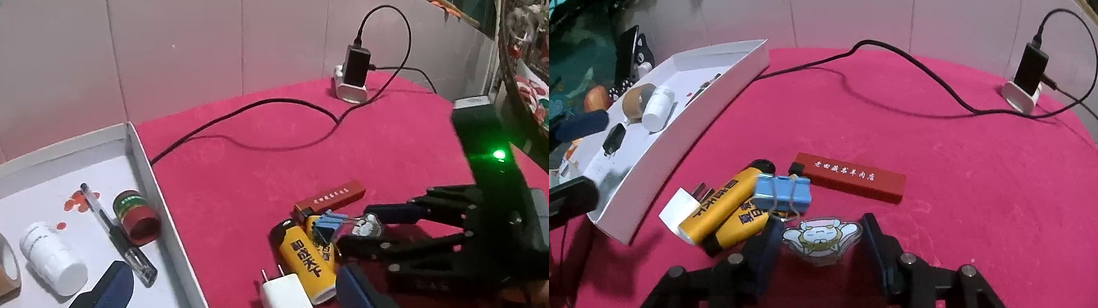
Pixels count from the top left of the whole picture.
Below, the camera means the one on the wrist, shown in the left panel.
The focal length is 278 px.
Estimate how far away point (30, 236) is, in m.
0.170
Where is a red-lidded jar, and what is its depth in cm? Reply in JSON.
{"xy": [137, 216], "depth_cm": 20.4}
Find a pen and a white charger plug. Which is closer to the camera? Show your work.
Pen: pixel (116, 233), depth ≈ 21.5 cm
White charger plug: pixel (285, 300), depth ≈ 16.4 cm
Comparison: 16.4 < 21.5
Closer to the camera: white charger plug
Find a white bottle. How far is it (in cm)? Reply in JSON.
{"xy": [54, 260], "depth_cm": 16.3}
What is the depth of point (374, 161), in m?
0.310
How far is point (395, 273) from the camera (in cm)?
14.0
